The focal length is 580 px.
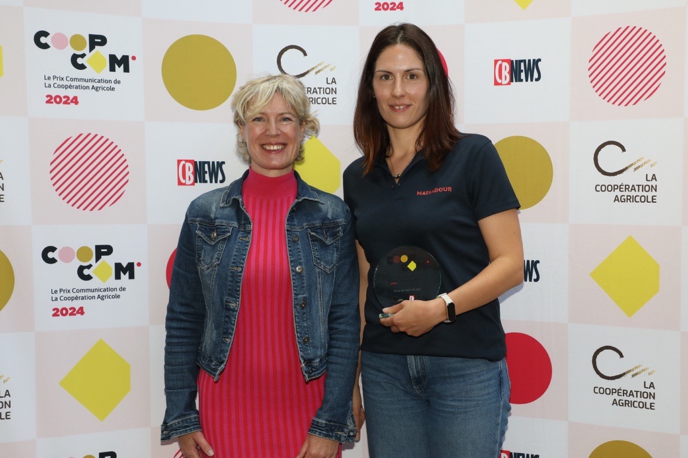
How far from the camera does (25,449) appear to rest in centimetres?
227

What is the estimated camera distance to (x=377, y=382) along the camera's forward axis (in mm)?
1855

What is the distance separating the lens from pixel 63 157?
2.27m

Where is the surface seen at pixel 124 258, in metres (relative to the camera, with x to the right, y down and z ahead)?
(-0.88, 0.12, 2.34)

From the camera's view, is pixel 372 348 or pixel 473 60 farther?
pixel 473 60

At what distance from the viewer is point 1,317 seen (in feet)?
7.29

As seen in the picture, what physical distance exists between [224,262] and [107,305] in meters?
0.81

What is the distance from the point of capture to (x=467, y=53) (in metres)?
2.40

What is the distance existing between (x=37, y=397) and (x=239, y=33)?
1.64 meters

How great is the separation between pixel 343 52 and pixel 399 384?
1.39m

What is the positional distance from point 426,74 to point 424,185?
367mm

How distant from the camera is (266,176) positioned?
1.91m

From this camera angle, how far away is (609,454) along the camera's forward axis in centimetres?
235

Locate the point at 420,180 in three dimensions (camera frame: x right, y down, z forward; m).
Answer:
(0.24, -0.15, 1.82)

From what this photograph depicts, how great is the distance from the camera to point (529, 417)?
7.98 feet

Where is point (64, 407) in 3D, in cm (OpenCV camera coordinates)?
(-110, 70, 229)

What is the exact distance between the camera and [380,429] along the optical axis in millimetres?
1860

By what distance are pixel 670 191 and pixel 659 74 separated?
1.47 feet

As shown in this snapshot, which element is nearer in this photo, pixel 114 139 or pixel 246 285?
pixel 246 285

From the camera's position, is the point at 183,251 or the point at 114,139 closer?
the point at 183,251

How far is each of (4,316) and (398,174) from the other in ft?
5.23
